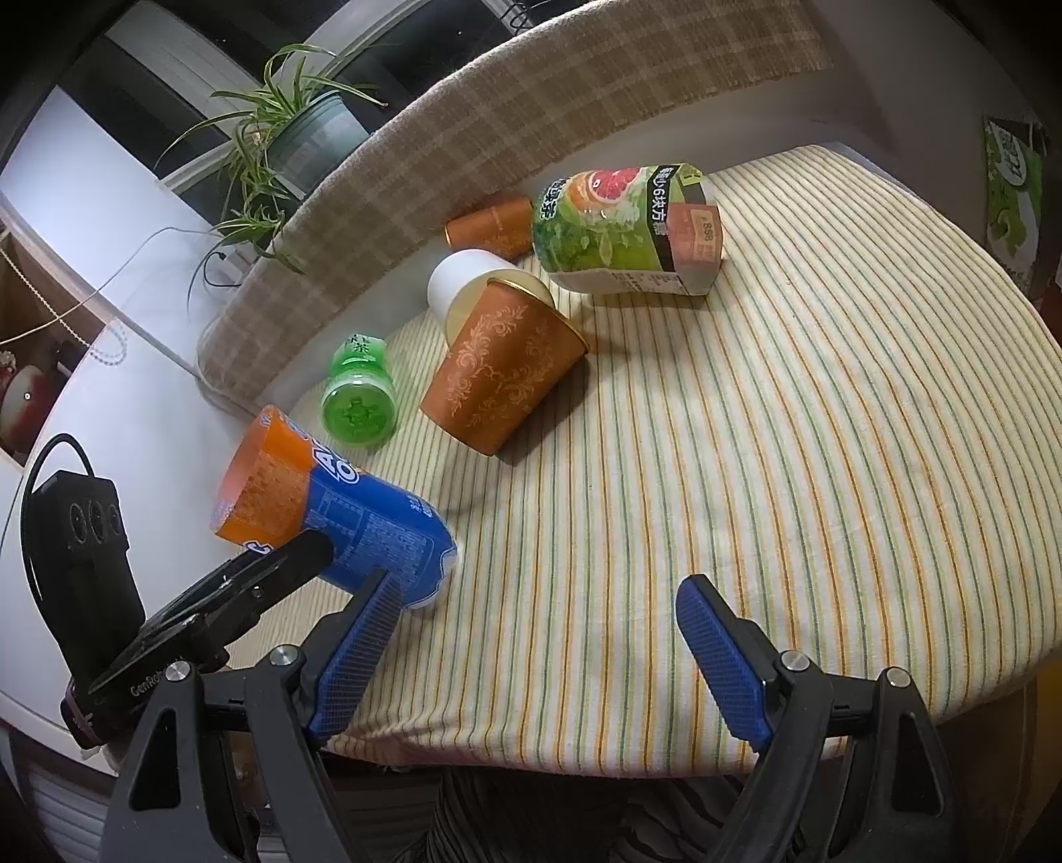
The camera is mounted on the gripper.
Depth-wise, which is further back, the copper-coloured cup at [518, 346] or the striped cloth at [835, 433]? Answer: copper-coloured cup
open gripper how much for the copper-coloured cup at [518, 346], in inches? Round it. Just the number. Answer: 2
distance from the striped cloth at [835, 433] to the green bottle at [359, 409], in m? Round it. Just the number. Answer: 0.32
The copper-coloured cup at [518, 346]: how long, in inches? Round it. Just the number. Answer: 3
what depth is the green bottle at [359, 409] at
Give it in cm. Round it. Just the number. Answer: 31
